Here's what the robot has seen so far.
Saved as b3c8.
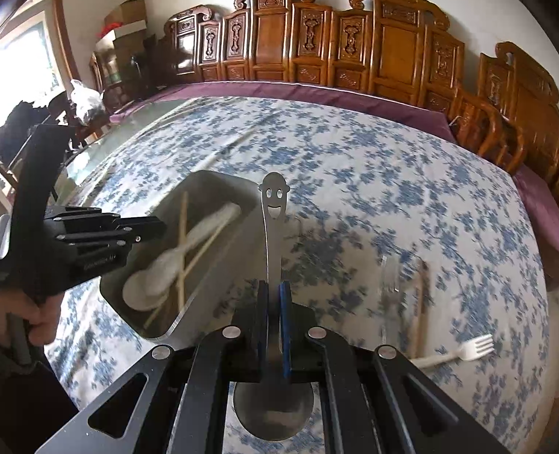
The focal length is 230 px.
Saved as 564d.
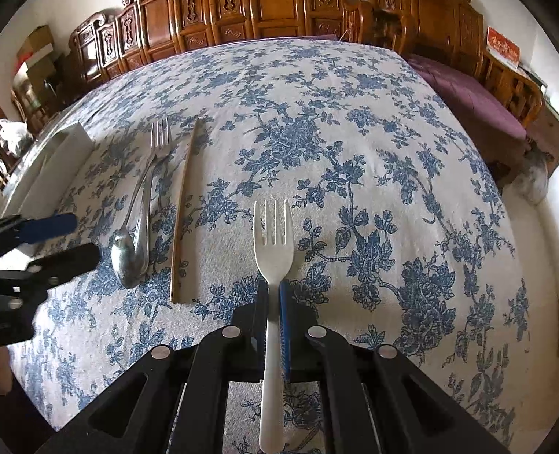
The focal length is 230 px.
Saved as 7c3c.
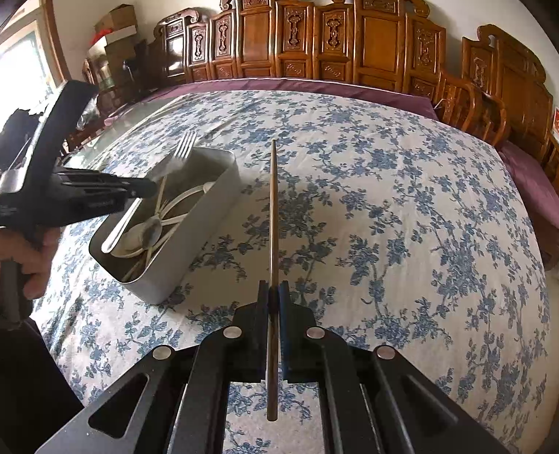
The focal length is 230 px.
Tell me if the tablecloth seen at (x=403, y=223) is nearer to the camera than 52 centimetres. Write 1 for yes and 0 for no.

1

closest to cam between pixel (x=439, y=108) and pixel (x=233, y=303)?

pixel (x=233, y=303)

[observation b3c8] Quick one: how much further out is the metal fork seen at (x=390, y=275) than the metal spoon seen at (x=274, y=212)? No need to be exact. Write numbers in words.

ten centimetres

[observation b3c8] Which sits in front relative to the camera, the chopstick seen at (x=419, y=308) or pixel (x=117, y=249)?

pixel (x=117, y=249)

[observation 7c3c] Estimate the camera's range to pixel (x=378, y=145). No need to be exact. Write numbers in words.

thirty-seven centimetres

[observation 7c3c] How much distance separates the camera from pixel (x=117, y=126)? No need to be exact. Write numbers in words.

sixty-four centimetres

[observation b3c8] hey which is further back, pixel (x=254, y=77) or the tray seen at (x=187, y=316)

pixel (x=254, y=77)

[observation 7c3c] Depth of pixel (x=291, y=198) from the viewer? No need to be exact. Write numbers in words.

twenty-nine centimetres

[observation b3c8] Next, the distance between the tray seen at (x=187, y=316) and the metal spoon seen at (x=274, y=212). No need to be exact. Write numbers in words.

twelve centimetres

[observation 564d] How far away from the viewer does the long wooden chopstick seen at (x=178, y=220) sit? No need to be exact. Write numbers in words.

sixteen centimetres

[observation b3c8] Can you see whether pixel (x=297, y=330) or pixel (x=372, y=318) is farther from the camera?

pixel (x=372, y=318)

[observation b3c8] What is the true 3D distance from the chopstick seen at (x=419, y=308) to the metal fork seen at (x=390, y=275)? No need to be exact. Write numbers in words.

five centimetres

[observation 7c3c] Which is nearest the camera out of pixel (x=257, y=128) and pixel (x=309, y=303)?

pixel (x=309, y=303)

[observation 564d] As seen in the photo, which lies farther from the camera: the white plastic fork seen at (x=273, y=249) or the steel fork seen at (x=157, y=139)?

the steel fork

